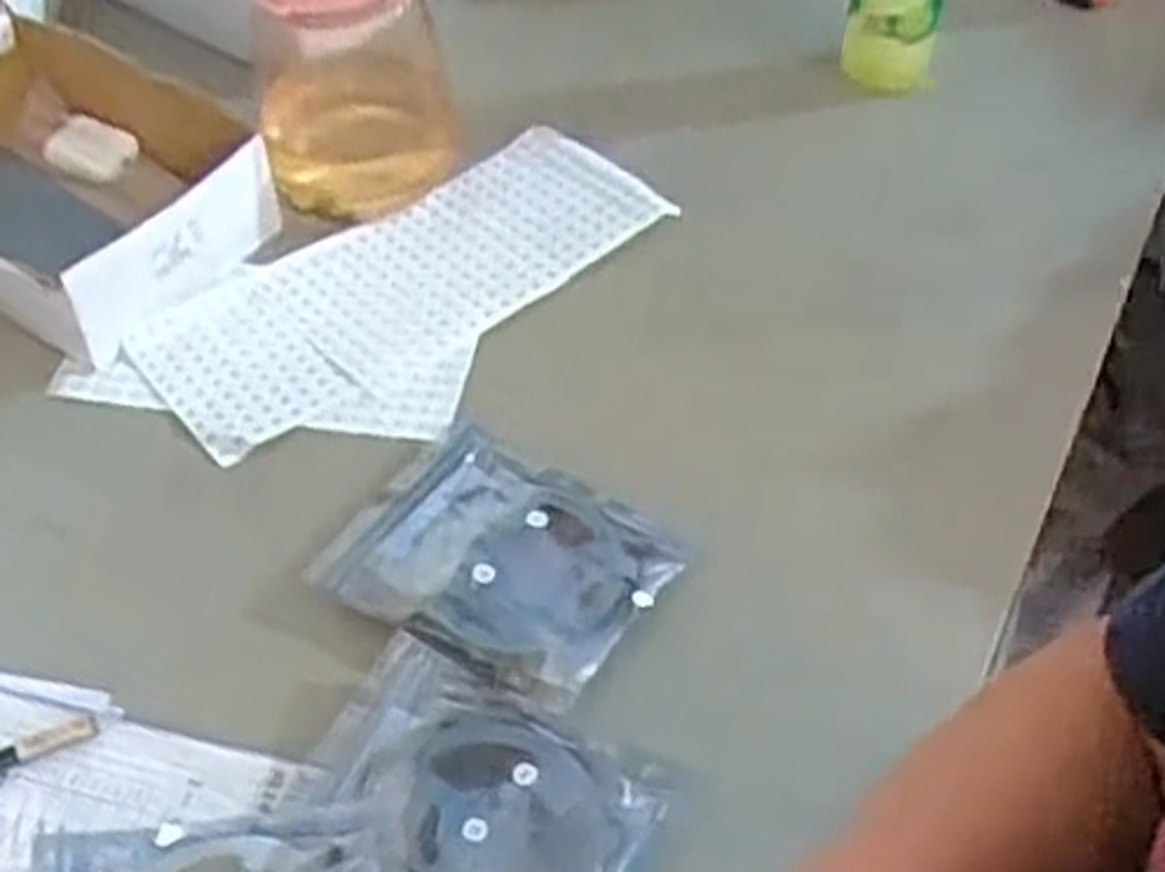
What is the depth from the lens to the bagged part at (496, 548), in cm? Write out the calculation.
Edges: (369, 501), (625, 635)
Real span across the line of sight ≈ 14.0 cm
Apparent span = √((625 − 369)² + (635 − 501)²) = 289 px
Focal length ≈ 1380 px
Depth = focal length × real span / apparent span = 1380 × 14.0 / 289 = 66.9 cm
